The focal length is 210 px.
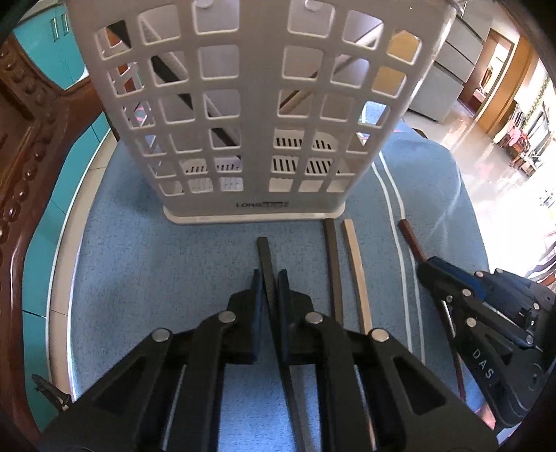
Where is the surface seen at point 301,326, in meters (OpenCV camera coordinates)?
(0.012, 0.040, 0.077)

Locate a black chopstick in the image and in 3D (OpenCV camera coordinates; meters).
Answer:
[264,250], at (-0.004, 0.015, 0.133)

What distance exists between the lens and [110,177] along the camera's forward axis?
0.472ft

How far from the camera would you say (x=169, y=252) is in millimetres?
127

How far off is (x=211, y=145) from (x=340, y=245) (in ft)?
0.341

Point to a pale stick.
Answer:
(295, 97)

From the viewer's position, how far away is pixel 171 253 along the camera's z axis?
0.127 metres

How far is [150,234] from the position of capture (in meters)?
0.131

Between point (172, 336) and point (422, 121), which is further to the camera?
point (422, 121)

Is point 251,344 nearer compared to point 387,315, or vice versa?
point 251,344

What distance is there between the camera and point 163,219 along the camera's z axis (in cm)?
13.8

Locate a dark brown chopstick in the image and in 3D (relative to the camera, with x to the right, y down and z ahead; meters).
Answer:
(332,257), at (0.040, 0.021, 0.135)

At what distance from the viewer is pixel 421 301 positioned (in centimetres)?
12.3

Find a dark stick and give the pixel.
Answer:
(163, 70)

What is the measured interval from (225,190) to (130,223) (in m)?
0.080

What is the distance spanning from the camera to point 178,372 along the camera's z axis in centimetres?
6.2

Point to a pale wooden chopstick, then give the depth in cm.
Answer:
(354, 257), 13.4 cm

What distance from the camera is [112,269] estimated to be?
11.4 cm

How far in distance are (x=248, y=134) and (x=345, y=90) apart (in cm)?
4.2

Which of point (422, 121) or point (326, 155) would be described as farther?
point (422, 121)

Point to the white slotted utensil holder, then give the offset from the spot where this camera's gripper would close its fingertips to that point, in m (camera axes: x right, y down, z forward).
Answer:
(261, 104), offset (-0.003, -0.079, -0.061)

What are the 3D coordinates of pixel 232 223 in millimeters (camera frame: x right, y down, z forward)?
(-26, -2, 142)

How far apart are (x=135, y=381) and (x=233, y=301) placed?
0.188ft
